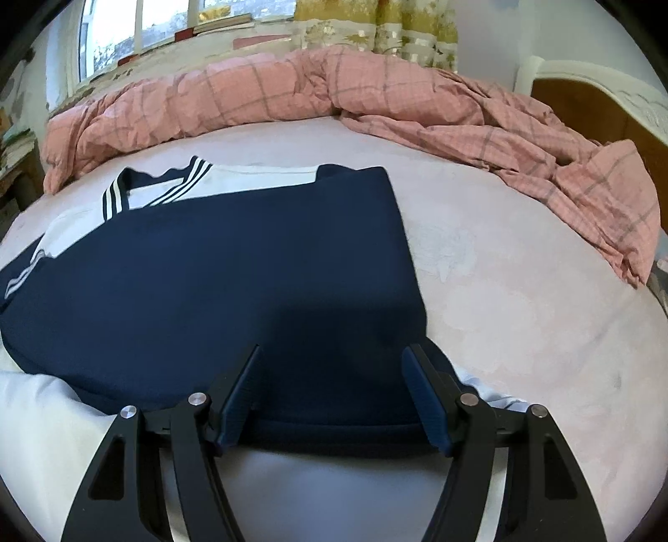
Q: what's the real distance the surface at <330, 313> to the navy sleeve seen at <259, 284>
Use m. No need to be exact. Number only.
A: 0.05
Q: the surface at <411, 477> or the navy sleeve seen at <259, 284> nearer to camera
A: surface at <411, 477>
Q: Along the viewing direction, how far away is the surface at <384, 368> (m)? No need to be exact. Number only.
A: 0.12
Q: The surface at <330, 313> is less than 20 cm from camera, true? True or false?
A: true
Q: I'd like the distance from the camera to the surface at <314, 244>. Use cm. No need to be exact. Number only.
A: 17
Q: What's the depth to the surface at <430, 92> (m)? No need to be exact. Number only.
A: 0.36
